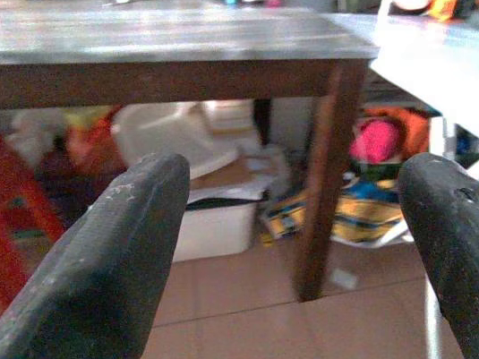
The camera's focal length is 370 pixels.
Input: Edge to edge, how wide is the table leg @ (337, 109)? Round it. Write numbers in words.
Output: three inches
